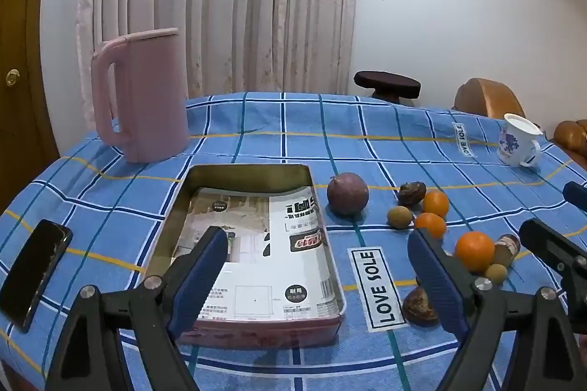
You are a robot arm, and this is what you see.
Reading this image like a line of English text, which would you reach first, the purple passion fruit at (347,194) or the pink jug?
The pink jug.
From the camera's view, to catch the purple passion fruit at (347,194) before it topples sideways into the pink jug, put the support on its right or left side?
Left.
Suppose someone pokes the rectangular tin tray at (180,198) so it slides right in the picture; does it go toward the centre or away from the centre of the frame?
Toward the centre.
